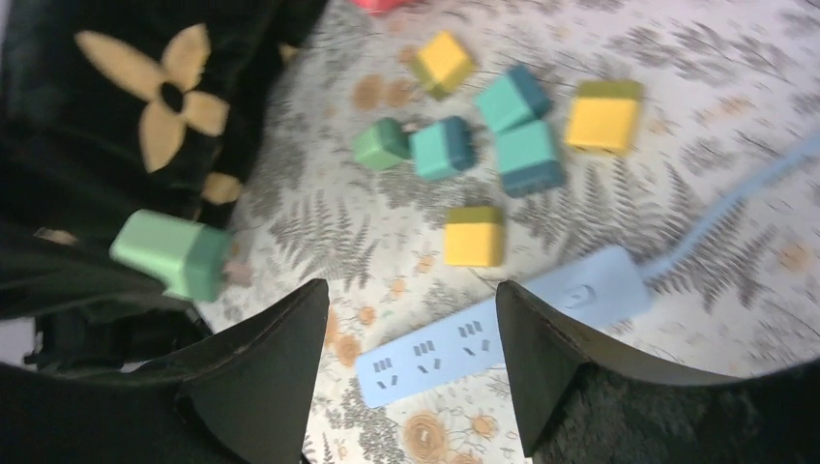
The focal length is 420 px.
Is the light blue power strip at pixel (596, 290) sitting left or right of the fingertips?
Hmm, right.
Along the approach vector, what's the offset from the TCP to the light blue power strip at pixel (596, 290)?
It's 5.9 centimetres.
